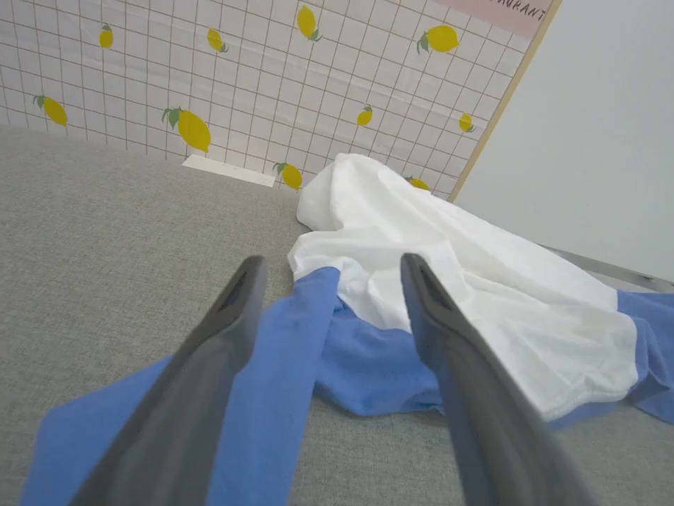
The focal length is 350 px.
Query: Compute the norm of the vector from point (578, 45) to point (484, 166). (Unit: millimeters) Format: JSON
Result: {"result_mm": 372}
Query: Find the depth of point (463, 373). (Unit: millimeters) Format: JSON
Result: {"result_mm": 72}
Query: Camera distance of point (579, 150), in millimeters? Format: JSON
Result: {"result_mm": 1030}
